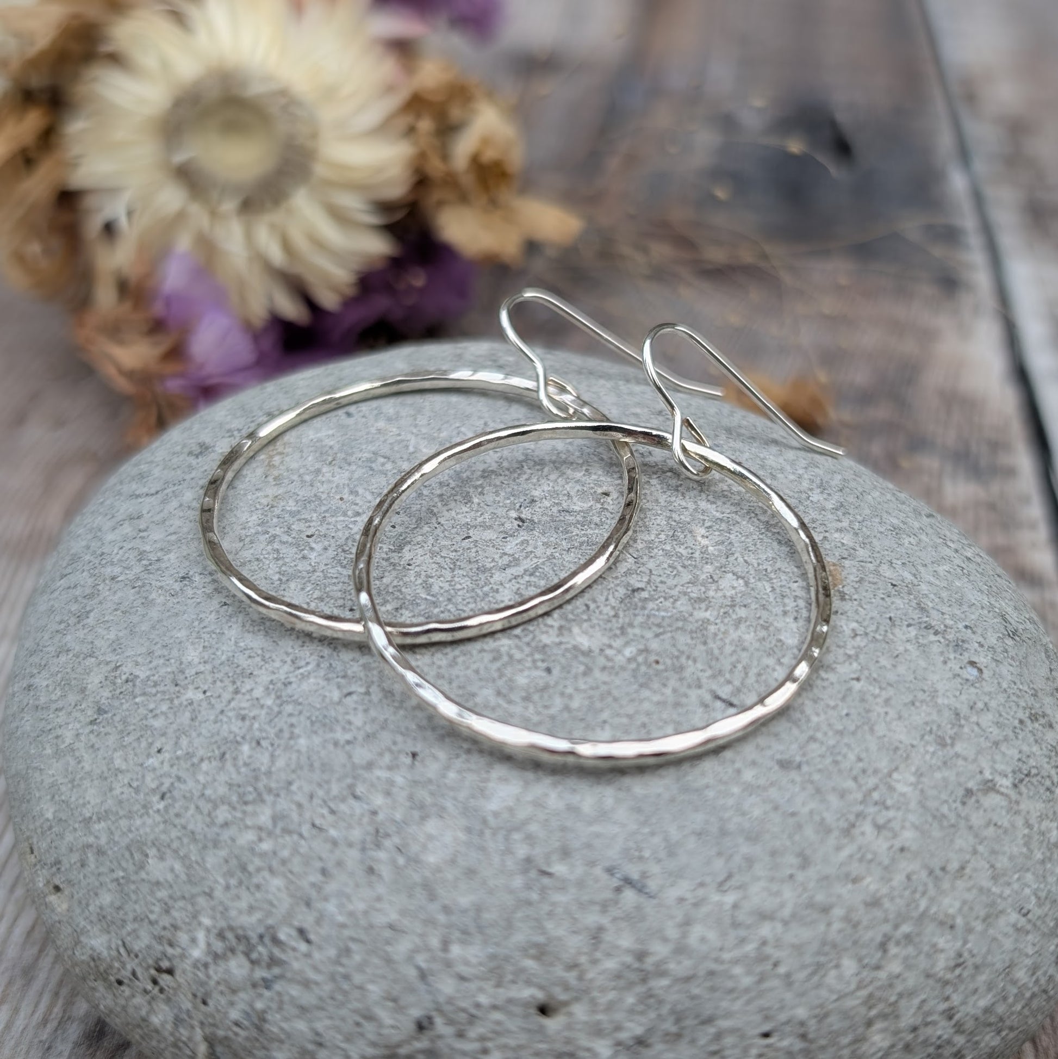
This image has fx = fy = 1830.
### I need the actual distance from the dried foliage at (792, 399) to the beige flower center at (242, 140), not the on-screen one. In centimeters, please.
7 cm

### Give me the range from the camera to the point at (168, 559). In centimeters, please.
16 cm

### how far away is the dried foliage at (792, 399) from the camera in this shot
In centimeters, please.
20 cm

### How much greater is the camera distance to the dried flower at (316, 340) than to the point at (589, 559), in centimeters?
6 cm

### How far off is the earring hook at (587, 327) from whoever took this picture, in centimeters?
18 cm

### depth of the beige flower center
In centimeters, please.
19 cm

